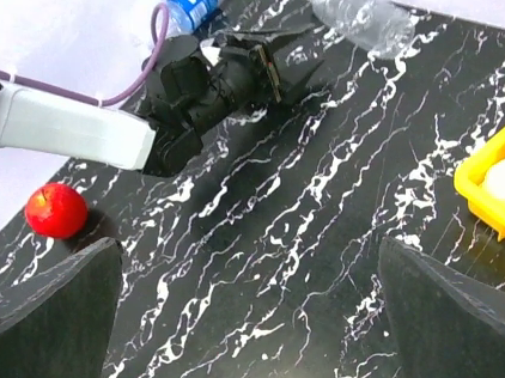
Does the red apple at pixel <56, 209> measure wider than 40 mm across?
yes

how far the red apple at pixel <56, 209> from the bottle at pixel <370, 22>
approx. 516 mm

